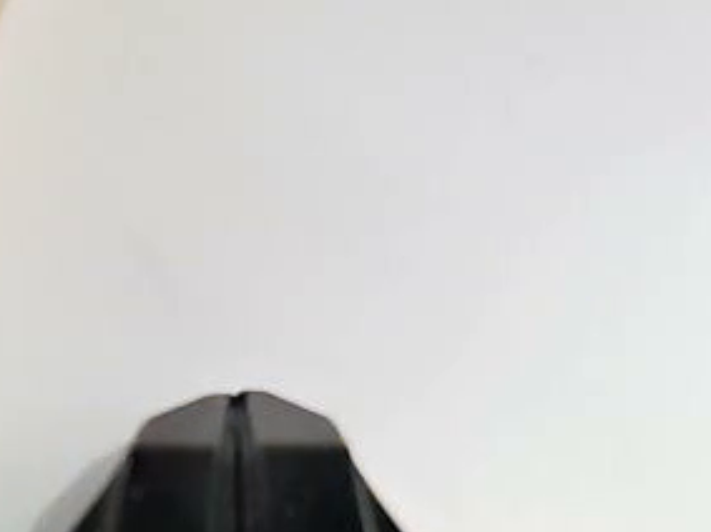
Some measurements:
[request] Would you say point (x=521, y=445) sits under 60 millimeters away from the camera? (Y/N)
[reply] N.
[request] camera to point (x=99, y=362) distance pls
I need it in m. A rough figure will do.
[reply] Roughly 0.10 meters.
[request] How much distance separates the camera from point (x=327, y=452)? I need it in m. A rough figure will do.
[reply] Roughly 0.08 meters.
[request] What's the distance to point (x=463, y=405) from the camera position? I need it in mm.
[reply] Roughly 107 millimeters.
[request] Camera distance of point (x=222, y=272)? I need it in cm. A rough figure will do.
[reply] Roughly 11 centimeters.
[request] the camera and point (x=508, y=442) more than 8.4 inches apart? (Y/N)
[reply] N.
